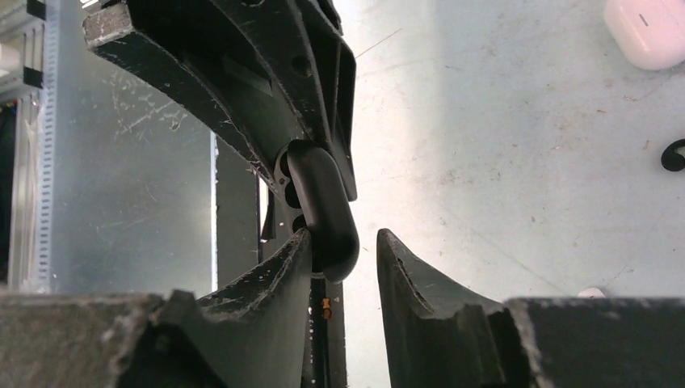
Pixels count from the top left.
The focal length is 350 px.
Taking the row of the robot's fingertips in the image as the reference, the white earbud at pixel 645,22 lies above it.
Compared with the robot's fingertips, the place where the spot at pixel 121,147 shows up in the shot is higher.
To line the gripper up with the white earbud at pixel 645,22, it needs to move 20.2 cm to the right.
